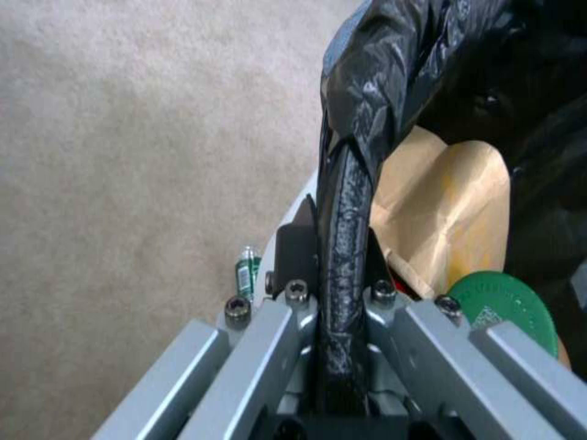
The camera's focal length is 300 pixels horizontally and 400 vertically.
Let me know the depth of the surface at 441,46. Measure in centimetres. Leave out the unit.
10.8
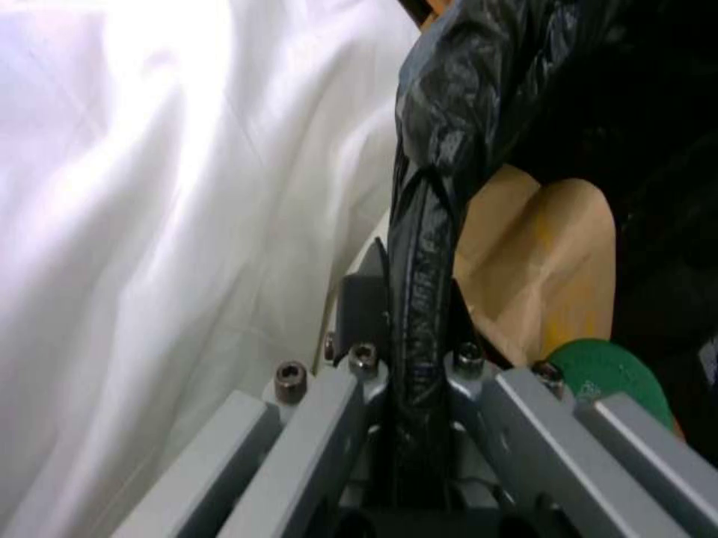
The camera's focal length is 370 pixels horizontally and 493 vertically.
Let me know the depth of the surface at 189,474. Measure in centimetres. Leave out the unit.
6.1
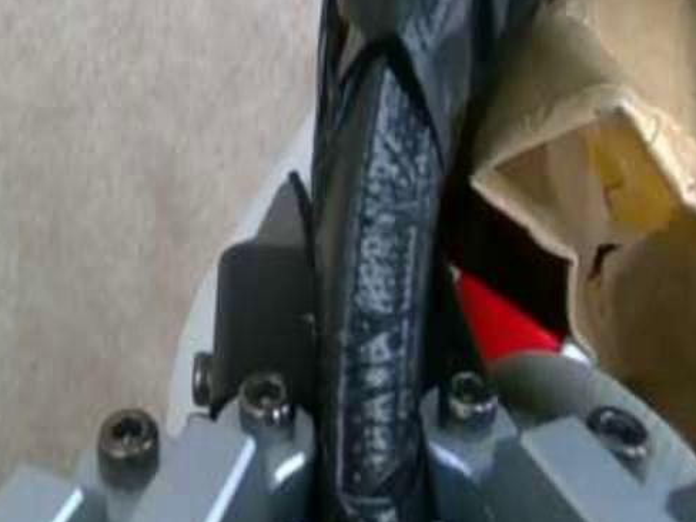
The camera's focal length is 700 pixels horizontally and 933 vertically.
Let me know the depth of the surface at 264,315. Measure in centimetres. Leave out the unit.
10.7
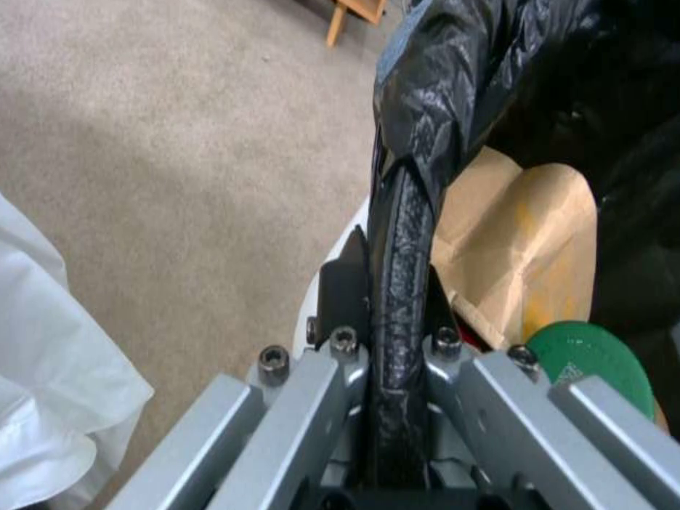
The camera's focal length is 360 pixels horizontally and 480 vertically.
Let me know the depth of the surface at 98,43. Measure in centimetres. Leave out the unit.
90.3
